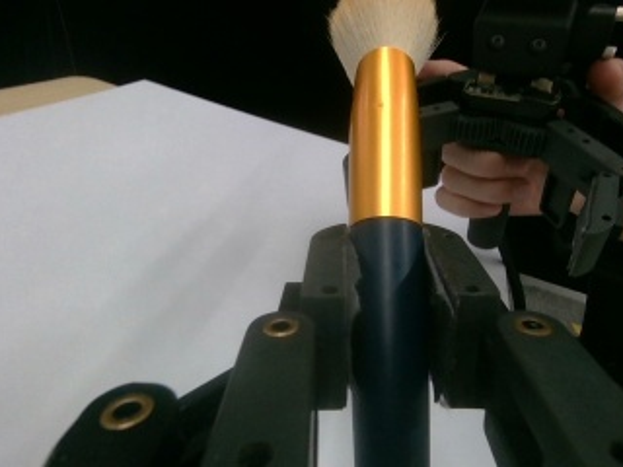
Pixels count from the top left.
depth from camera for point (444, 386)
=> ~0.068 m
i need the depth for the brush @ (384, 137)
=> ~0.090 m
From the camera, how far is point (396, 82)?
=> ~0.097 m
Who's farther from the camera here, point (211, 277) or point (113, 55)?
=> point (113, 55)
Tell me the distance from the camera to point (176, 304).
=> ~0.265 m
Quick one: depth of point (427, 285)?
=> ~0.079 m
Now find how far point (359, 211) is from the brush @ (384, 137).
=> ~0.018 m
